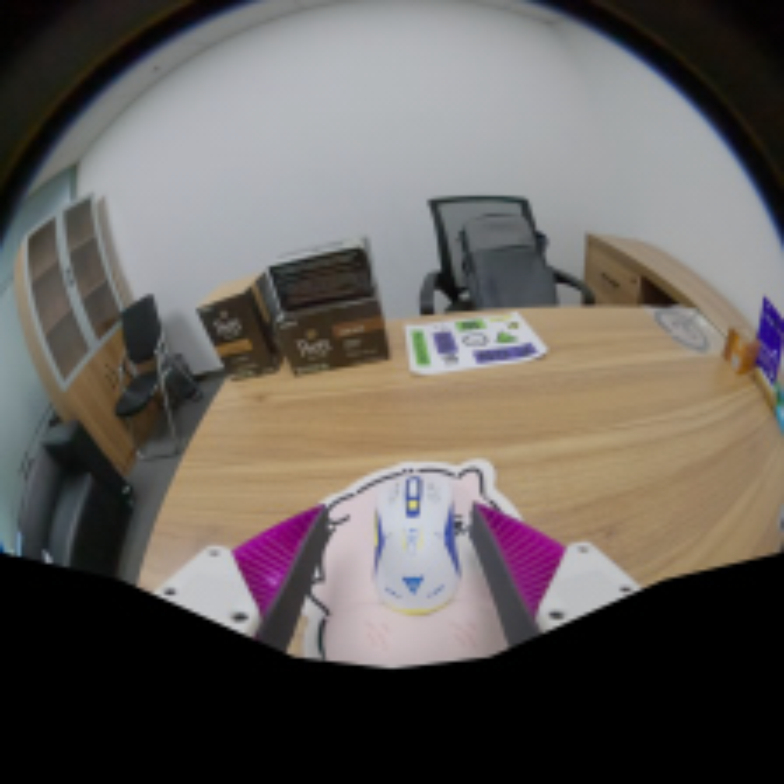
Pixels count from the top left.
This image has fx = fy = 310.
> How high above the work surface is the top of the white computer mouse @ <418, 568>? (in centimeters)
Its top is 4.2 cm up.
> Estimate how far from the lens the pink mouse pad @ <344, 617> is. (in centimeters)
About 18.2 cm from the camera.
